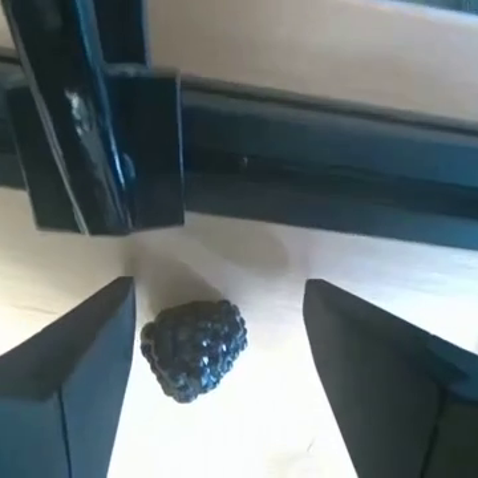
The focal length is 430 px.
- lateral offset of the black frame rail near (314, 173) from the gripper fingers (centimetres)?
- 1.3cm to the right
